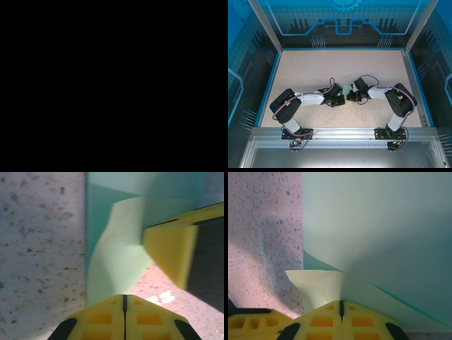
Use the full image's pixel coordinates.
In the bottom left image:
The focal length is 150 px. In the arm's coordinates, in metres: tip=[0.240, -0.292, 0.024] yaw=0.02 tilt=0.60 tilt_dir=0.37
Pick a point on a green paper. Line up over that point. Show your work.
Green paper: at (115, 251)
Spot straight below the gripper: (115, 292)
Gap right in the image ≈ 0.001 m
Gap up in the image ≈ 0.029 m
Image right, in the arm's axes = (cos(yaw), sin(yaw)) = (cos(0.02), sin(0.02)) = (1.000, 0.020)
Image up, in the arm's axes = (-sin(yaw), cos(yaw)) = (-0.020, 1.000)
Move = gap right × image right + gap up × image up = 0.001 × (1.000, 0.020) + 0.029 × (-0.020, 1.000) = (0.000, 0.029) m
Goal = tip + move = (0.240, -0.292) + (0.000, 0.029) = (0.240, -0.263) m
Distance to move = √(0.000² + 0.029²) = 0.029 m
Already lined up (within 0.02 m)? 0.029 ≥ 0.02, so no
